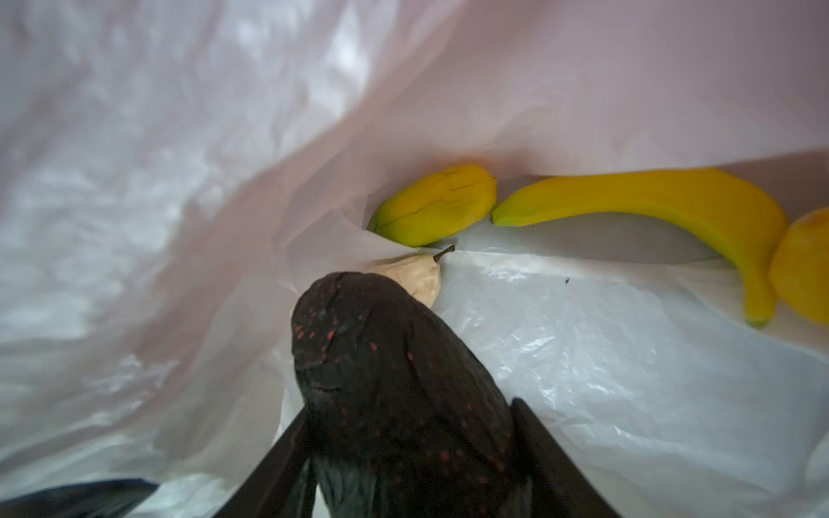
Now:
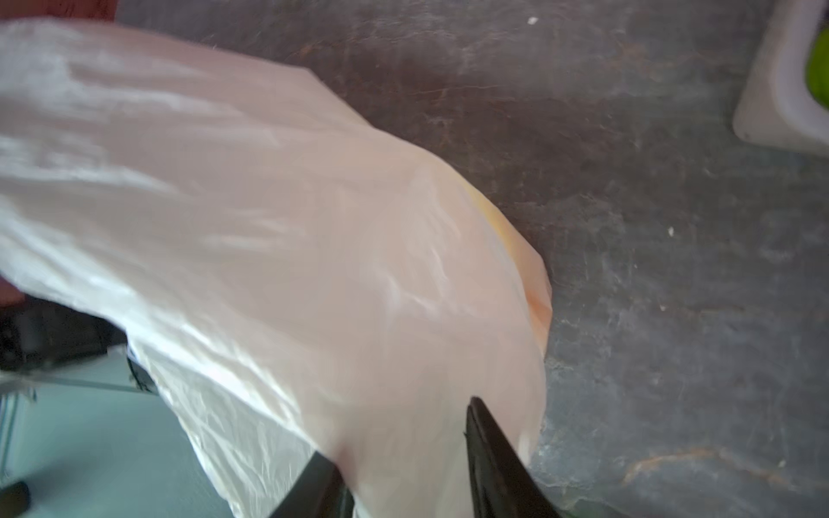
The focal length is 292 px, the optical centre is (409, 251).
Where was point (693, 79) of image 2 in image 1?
out of view
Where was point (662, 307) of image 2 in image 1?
out of view
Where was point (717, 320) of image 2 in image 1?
out of view
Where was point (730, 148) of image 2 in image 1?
out of view
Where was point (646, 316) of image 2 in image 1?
out of view
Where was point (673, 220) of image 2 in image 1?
out of view
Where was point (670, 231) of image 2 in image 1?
out of view
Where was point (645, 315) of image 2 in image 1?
out of view
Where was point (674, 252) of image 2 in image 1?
out of view
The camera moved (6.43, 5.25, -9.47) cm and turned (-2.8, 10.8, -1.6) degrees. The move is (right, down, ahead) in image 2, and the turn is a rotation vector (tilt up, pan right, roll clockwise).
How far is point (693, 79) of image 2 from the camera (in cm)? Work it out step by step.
Same point in image 1: out of view, so can't triangulate
Depth by eye ≈ 25.8 cm
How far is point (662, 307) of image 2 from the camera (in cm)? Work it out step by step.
Same point in image 1: out of view, so can't triangulate
Depth by eye ≈ 26.4 cm
